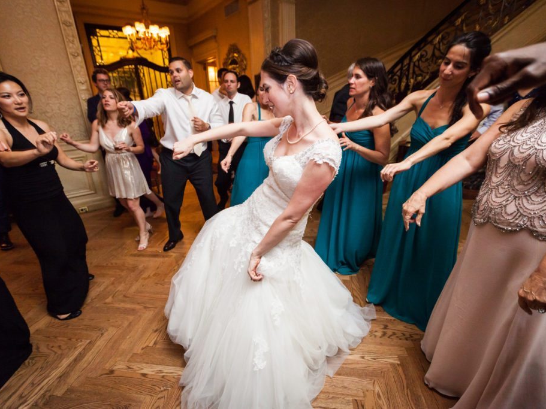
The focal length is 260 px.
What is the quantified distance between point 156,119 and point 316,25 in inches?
207

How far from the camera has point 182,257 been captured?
268 cm

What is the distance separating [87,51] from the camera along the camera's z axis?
6.94 m

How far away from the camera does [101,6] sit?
21.7 ft

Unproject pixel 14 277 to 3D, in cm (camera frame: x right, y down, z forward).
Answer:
(-251, 71, 241)

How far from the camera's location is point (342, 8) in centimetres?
601

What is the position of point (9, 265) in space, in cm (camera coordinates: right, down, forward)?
(-276, 64, 261)

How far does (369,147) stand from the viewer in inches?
85.4

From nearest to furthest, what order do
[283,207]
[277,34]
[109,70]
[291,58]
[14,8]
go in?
[291,58] → [283,207] → [14,8] → [277,34] → [109,70]

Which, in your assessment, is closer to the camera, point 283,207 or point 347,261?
point 283,207

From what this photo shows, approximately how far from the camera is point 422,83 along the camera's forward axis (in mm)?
4808

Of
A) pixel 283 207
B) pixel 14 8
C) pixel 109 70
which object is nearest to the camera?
pixel 283 207

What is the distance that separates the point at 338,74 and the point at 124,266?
6094 millimetres

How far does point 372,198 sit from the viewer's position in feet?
7.65

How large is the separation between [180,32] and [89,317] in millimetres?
8984

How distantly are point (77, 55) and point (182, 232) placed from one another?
2.88 metres

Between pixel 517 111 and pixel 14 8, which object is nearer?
pixel 517 111

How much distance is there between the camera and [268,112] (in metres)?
2.50

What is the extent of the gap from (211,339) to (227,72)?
3131mm

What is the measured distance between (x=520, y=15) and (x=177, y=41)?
816 cm

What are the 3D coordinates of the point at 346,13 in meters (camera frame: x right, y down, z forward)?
(1.68, -4.40, 6.10)

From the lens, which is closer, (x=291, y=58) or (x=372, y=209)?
(x=291, y=58)

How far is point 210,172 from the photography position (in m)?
2.78
